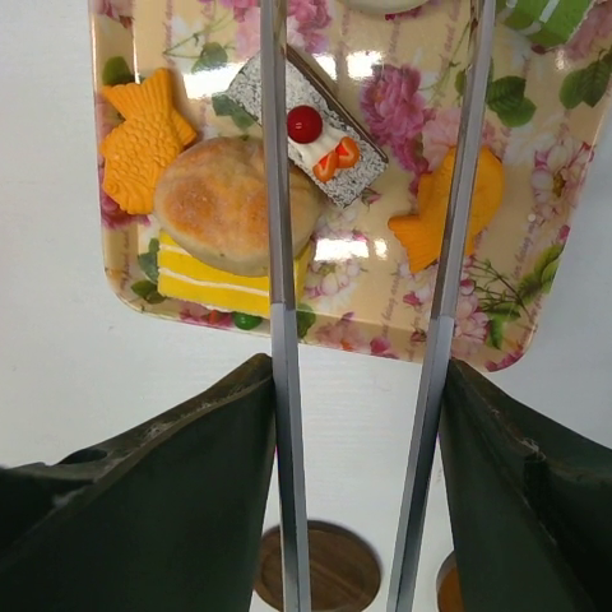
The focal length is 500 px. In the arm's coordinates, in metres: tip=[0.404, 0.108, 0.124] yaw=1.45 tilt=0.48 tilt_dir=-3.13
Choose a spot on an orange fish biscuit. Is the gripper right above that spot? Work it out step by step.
Orange fish biscuit: pixel (144, 145)
Spot straight below the gripper: (376, 258)
Error right in the image ~ -0.100 m
Error up in the image ~ 0.053 m
Image right, in the arm's axes = (cos(yaw), sin(yaw)) = (cos(1.45), sin(1.45)) = (0.121, 0.993)
Image up, in the arm's axes = (-sin(yaw), cos(yaw)) = (-0.993, 0.121)
Move = error right * image right + error up * image up = -0.100 * (0.121, 0.993) + 0.053 * (-0.993, 0.121) = (-0.065, -0.093) m
Target = tip + move = (0.404, 0.108) + (-0.065, -0.093) = (0.339, 0.015) m
Distance to move = sqrt((-0.065)**2 + (-0.093)**2) = 0.113 m
Lined up (within 0.02 m)? 0.113 >= 0.02, so no
